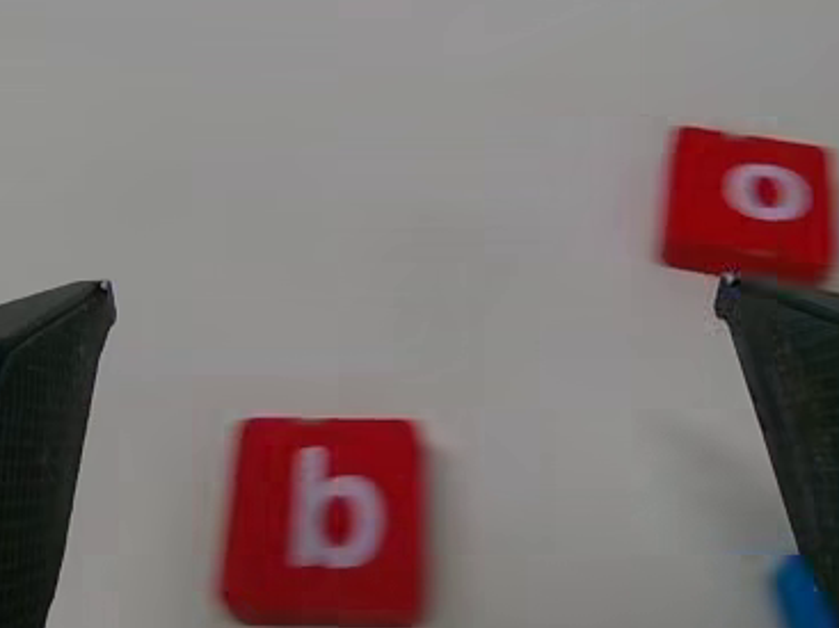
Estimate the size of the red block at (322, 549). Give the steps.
Physical span ≈ 3.1 cm
Edges: (322, 421), (322, 624)
Span in the image = 624 - 421 = 203 px
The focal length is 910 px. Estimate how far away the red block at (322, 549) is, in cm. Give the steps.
Depth = focal length × physical span / span in the image = 910 × 3.1 / 203 = 13.9 cm
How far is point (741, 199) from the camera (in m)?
0.173
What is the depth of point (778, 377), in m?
0.092
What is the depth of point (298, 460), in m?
0.144
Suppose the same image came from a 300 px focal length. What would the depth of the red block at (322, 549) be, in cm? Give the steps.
Depth = focal length × physical span / span in the image = 300 × 3.1 / 203 = 4.6 cm
